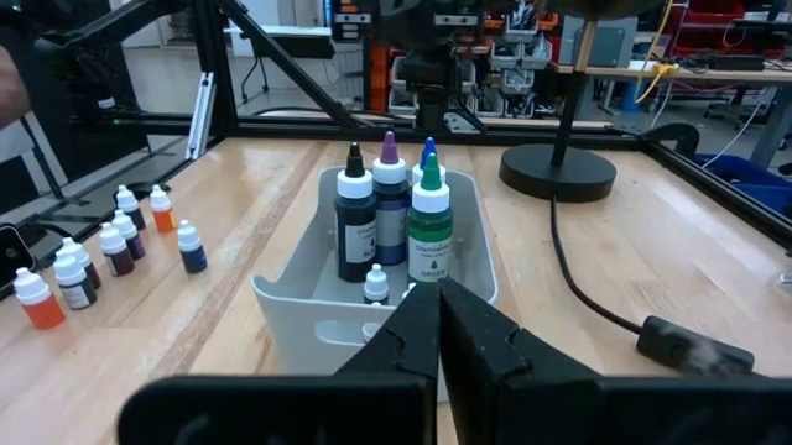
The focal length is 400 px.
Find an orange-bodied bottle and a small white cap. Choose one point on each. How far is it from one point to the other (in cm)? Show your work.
Orange-bodied bottle: at (161, 203), depth ≈ 41.2 cm
Small white cap: at (355, 187), depth ≈ 30.8 cm
Offset in the image plane ≈ 21.1 cm
Depth offset = 41.2 − 30.8 = 10.4 cm
Straight-line distance = √(offset in the image plane² + depth offset²) = √(21.1² + 10.4²) = 23.5 cm
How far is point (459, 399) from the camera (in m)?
0.081
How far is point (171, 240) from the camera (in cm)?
40.9
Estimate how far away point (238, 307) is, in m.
0.325
